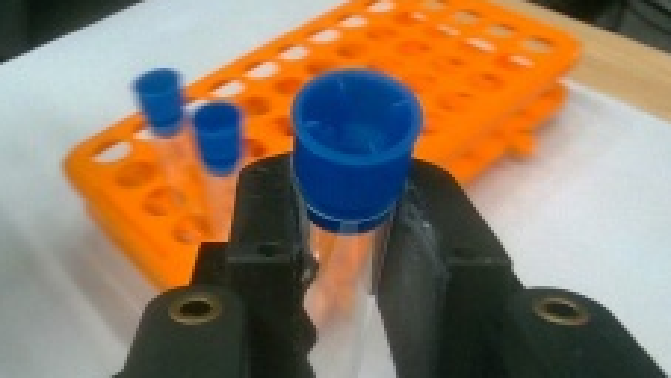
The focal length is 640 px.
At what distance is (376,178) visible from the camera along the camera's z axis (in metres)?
0.07

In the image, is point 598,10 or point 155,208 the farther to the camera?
point 598,10

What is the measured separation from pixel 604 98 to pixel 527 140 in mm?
77

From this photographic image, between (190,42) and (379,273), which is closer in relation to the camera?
(379,273)

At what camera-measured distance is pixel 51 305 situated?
0.28 metres

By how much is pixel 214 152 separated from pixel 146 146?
109 mm

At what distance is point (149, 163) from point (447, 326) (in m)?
0.23

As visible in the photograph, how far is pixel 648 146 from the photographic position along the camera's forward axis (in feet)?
1.15

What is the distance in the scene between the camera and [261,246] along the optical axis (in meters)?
0.07

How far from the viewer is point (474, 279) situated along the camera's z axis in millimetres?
73

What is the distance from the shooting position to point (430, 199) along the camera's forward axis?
0.285 feet

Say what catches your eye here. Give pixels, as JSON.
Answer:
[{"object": "clear blue-capped tube", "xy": [341, 267]}]

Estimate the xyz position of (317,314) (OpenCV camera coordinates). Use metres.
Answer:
(-0.002, 0.016, 0.083)

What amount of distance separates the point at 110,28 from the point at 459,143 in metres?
0.30

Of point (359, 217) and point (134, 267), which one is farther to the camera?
point (134, 267)

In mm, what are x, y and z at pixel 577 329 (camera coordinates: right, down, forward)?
(24, 14, 68)

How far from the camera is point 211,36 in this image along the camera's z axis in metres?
0.44

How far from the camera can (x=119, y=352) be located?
0.871 feet
